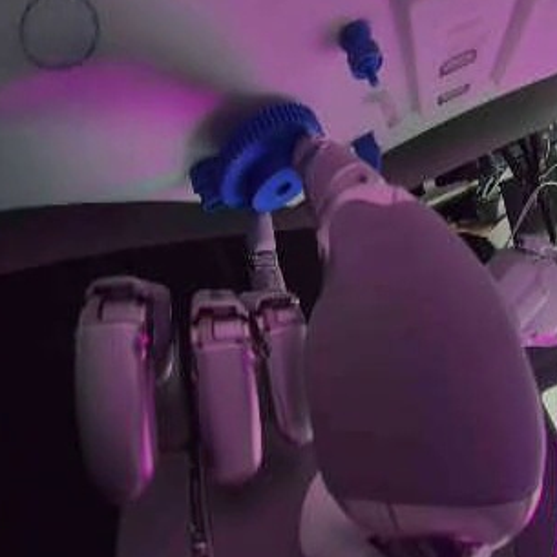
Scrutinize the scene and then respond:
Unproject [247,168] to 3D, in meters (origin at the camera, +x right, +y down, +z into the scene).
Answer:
(-0.018, -0.048, 0.131)

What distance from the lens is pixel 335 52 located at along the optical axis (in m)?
0.086

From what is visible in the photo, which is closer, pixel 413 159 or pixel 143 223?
pixel 143 223

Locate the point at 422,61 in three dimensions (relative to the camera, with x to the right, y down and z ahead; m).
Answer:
(0.067, -0.087, 0.087)

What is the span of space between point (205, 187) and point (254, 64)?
0.064 meters

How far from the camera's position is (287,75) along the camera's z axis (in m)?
0.093

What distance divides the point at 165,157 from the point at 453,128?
28.0 centimetres

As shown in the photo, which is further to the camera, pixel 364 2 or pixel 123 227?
pixel 123 227

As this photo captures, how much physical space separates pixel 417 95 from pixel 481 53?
4.7cm

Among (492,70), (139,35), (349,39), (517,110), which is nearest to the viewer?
(139,35)

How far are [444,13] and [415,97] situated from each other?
0.074 metres

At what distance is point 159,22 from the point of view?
0.176ft

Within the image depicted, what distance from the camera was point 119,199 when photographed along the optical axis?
131 millimetres

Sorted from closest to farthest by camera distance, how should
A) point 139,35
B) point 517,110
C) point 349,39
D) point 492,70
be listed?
point 139,35 → point 349,39 → point 492,70 → point 517,110

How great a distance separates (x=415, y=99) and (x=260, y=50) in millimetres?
116

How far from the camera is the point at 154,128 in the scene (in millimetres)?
94

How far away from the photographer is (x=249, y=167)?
0.430 ft

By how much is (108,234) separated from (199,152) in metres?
0.100

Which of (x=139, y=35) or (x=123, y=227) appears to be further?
(x=123, y=227)

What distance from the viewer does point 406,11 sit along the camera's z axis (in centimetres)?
6.1

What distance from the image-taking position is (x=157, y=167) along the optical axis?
0.121 metres

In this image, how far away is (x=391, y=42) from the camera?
8.3 cm

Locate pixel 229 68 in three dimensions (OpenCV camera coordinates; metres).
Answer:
(-0.021, -0.064, 0.081)
